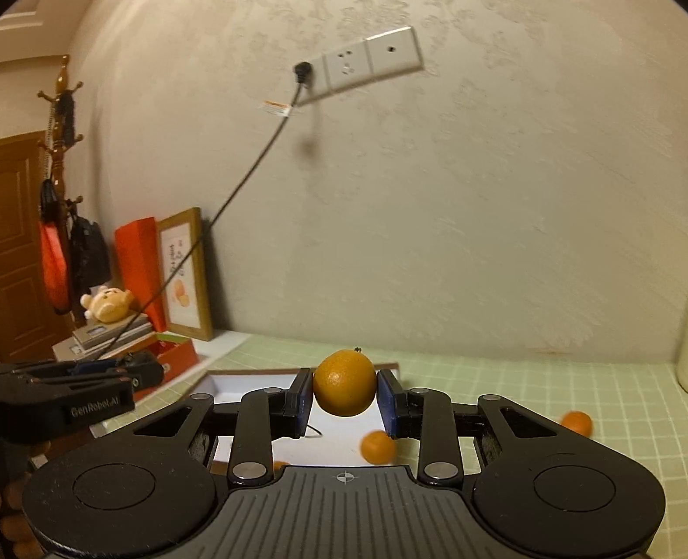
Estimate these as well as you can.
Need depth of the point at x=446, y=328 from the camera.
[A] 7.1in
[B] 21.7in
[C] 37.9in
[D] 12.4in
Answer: B
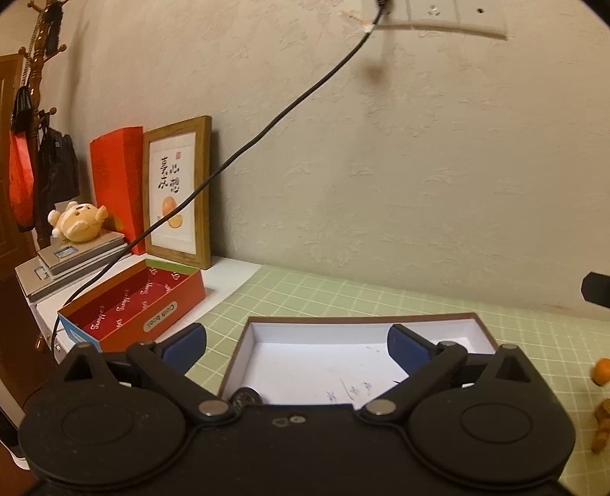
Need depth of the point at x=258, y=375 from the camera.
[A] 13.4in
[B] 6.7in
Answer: A
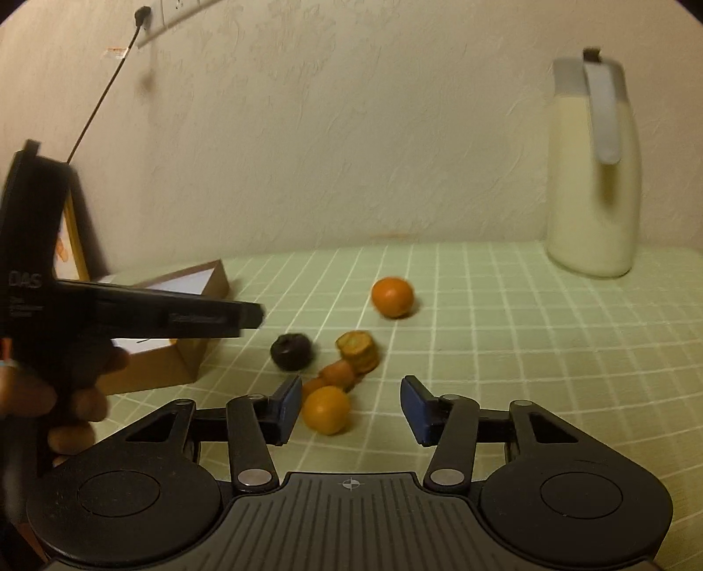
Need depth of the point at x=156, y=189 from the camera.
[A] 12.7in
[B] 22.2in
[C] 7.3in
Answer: B
